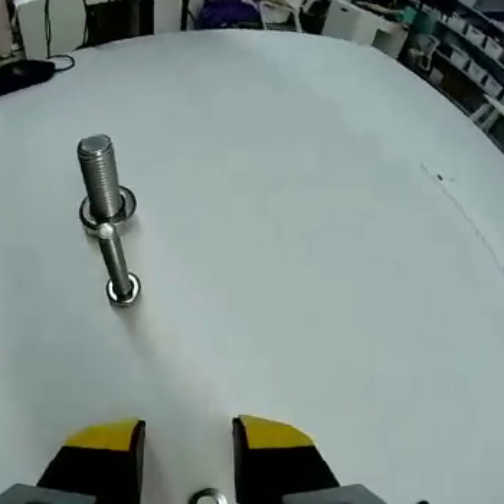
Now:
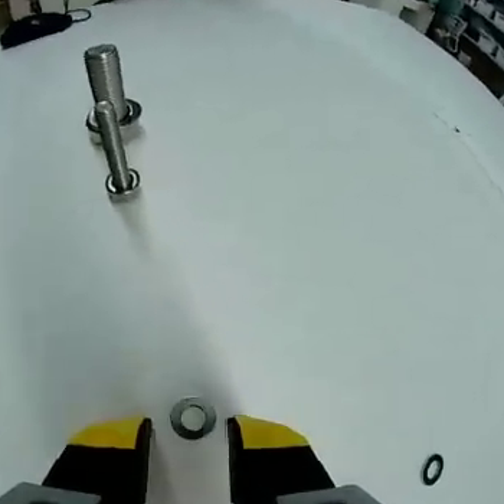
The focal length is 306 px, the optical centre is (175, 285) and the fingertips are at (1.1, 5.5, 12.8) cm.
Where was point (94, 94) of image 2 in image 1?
[87, 187]
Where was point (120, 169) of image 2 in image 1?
[120, 276]
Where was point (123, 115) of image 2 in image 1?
[118, 210]
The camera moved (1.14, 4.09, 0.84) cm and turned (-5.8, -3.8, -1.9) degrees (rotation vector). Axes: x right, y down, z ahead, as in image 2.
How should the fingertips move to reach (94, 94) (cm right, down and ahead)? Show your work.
In image 1: (87, 187)
Lens distortion: too large to triangulate
Depth ≈ 15.3 cm
Right of the camera ≈ -4.9 cm
Down from the camera ≈ -11.5 cm
Offset = (right, down, depth) - fingertips = (-4.9, -11.5, 15.3) - (1.1, 5.5, 12.8) = (-6.0, -17.0, 2.5) cm
Between the fingers? no
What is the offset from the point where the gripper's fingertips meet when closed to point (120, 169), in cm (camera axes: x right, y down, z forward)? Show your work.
In image 1: (120, 276)
Lens distortion: too large to triangulate
Depth ≈ 14.6 cm
Right of the camera ≈ -2.8 cm
Down from the camera ≈ -5.9 cm
Offset = (right, down, depth) - fingertips = (-2.8, -5.9, 14.6) - (1.1, 5.5, 12.8) = (-3.9, -11.4, 1.8) cm
Between the fingers? no
